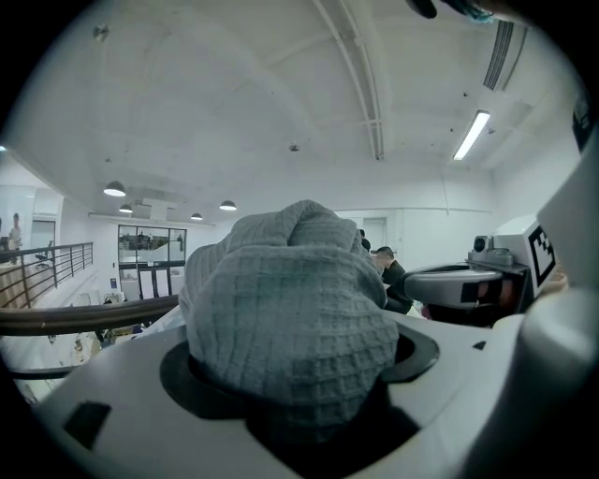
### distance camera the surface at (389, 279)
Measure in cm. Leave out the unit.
147.8

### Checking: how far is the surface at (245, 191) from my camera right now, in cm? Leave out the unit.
504.9

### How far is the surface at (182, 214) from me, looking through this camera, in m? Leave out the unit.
5.346

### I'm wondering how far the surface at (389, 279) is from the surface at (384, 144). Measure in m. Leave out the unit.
2.735

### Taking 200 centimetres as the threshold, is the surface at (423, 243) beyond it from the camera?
Yes

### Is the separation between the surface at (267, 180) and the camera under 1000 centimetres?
Yes

